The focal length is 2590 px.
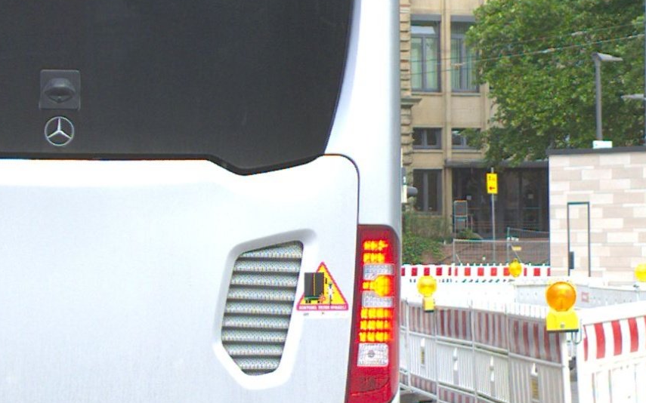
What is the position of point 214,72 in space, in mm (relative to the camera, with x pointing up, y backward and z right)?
(456, -9175, -383)

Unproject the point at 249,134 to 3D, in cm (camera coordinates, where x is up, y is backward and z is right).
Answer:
(24, -919, -26)

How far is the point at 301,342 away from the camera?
9.27 metres

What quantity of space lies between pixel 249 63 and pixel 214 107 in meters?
0.20

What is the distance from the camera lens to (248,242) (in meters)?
9.17

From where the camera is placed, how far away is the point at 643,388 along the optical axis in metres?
18.4

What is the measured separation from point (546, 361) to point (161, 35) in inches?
411

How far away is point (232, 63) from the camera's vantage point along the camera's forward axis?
9181mm

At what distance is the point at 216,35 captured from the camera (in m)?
9.23

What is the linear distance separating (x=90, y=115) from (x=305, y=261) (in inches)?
36.3

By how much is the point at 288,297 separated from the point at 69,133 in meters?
0.97

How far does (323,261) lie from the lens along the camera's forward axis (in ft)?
30.3

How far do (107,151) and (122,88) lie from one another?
23cm

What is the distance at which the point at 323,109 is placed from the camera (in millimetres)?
9223

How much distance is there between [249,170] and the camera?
920 centimetres

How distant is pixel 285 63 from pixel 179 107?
41cm

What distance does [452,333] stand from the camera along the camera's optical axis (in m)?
24.8

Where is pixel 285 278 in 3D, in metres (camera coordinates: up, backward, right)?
(-0.27, -9.19, -0.13)
